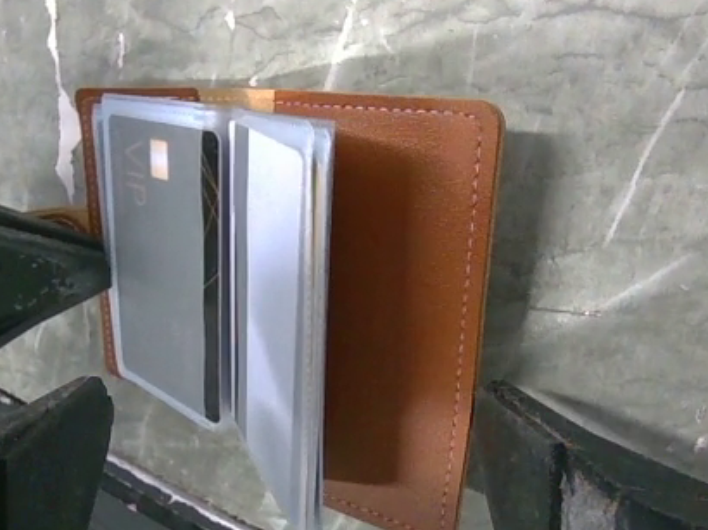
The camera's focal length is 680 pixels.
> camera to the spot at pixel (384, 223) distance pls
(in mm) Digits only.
149
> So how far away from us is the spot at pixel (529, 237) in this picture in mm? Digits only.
152
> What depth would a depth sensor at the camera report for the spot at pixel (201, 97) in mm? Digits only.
191
